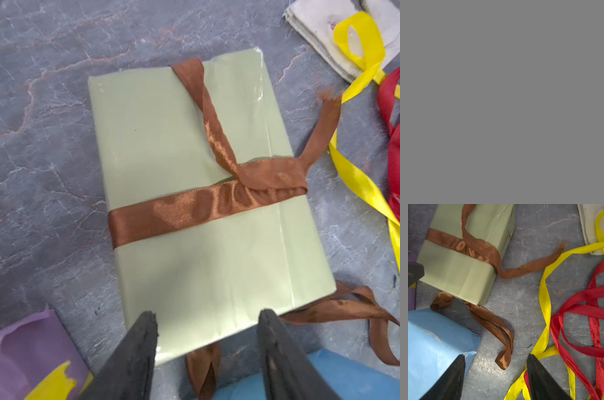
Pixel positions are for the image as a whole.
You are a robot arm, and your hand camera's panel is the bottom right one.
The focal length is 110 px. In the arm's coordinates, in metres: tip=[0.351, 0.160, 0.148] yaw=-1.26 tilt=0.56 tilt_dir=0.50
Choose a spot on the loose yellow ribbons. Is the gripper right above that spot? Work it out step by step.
Loose yellow ribbons: pixel (544, 298)
Spot straight below the gripper: (503, 331)
Error right in the picture ≈ 0.083 m
Error up in the picture ≈ 0.061 m
Picture right, in the arm's axes = (cos(yaw), sin(yaw)) = (cos(-1.26), sin(-1.26)) = (0.306, -0.952)
Picture up, in the arm's axes = (-sin(yaw), cos(yaw)) = (0.952, 0.306)
Move = error right × picture right + error up × picture up = 0.083 × (0.306, -0.952) + 0.061 × (0.952, 0.306) = (0.083, -0.060) m
New position = tip + move = (0.351, 0.160) + (0.083, -0.060) = (0.434, 0.100) m
Length of the move = √(0.083² + (-0.060)²) = 0.102 m
Lined up (within 0.02 m)? 0.102 ≥ 0.02, so no
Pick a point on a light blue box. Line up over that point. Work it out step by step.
Light blue box: pixel (418, 348)
Spot straight below the gripper: (503, 331)
Error right in the picture ≈ -0.127 m
Error up in the picture ≈ -0.015 m
Picture right, in the arm's axes = (cos(yaw), sin(yaw)) = (cos(-1.26), sin(-1.26)) = (0.306, -0.952)
Picture up, in the arm's axes = (-sin(yaw), cos(yaw)) = (0.952, 0.306)
Move = error right × picture right + error up × picture up = -0.127 × (0.306, -0.952) + (-0.015) × (0.952, 0.306) = (-0.053, 0.116) m
New position = tip + move = (0.351, 0.160) + (-0.053, 0.116) = (0.298, 0.276) m
Length of the move = √((-0.053)² + 0.116²) = 0.128 m
Already lined up (within 0.02 m)? 0.128 ≥ 0.02, so no
